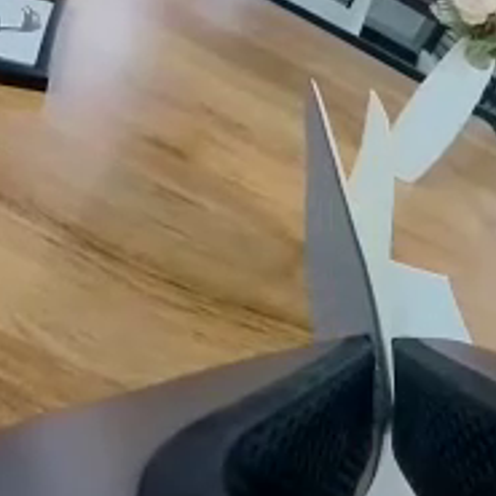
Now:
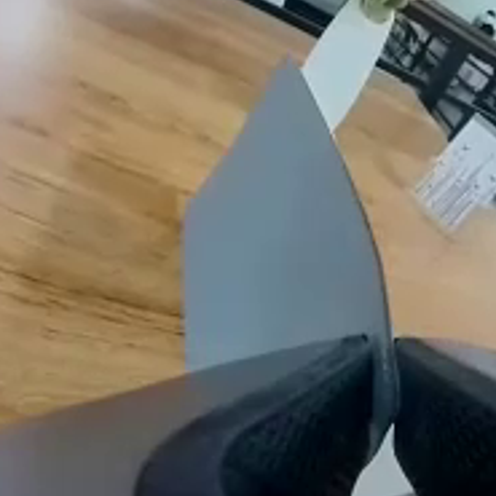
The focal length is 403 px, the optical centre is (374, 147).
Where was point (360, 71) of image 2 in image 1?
[459, 115]
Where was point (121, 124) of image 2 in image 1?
[246, 150]
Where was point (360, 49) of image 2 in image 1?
[460, 94]
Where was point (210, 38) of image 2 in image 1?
[311, 72]
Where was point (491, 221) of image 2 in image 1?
out of view
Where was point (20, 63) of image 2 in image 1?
[151, 86]
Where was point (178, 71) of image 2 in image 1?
[288, 102]
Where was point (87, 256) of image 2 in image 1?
[228, 269]
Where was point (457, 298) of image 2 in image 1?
out of view
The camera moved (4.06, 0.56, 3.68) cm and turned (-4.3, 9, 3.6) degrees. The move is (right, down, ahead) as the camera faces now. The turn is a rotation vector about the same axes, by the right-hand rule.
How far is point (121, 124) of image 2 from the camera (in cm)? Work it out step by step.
In image 1: (246, 150)
Lens distortion: too large to triangulate
Estimated depth ≈ 33.7 cm
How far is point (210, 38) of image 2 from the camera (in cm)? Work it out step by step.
In image 1: (311, 72)
Lens distortion: too large to triangulate
Estimated depth ≈ 62.4 cm
